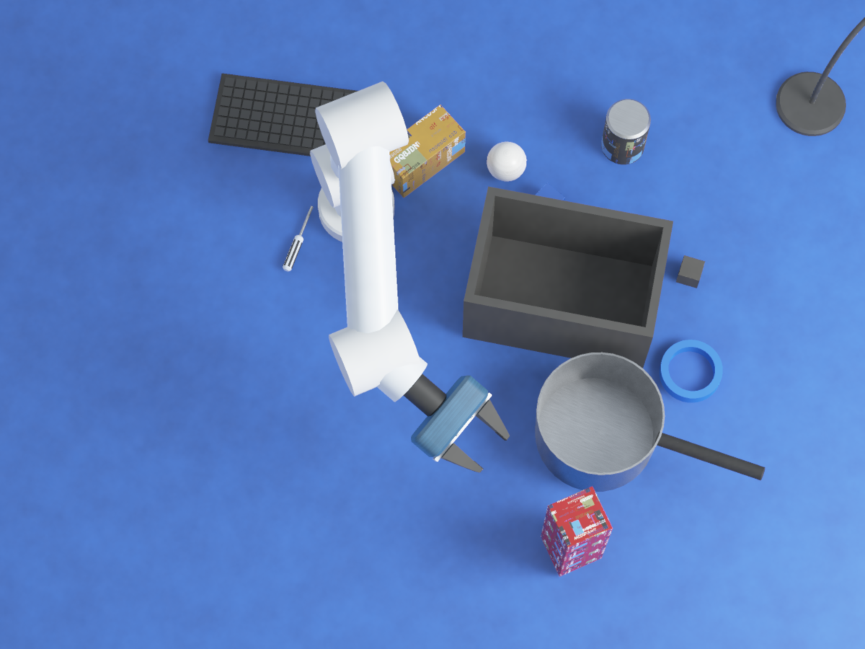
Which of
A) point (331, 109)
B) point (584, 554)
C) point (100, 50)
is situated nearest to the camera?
point (331, 109)

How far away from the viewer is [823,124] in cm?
319.2

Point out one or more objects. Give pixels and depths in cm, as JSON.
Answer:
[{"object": "box", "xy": [576, 531], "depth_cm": 276.4}]

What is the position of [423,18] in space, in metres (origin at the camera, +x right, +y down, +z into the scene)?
(-0.016, -0.538, 3.284)

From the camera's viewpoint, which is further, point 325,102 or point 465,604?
point 325,102

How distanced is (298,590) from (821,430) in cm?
88.0

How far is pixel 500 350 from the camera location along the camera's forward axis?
10.087 ft

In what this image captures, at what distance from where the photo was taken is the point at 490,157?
10.287ft

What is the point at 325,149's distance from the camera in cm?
296.3

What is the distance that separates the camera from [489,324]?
3.000 m

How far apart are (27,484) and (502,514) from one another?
76.5cm

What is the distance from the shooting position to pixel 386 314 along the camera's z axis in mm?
2710

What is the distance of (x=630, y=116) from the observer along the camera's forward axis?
3.097m

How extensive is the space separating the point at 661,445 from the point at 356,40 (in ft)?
3.009

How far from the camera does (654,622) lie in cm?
292.2

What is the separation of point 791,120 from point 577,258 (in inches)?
17.60

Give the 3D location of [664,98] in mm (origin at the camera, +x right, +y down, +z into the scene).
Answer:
(401, -391, 3230)

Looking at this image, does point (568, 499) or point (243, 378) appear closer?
point (568, 499)
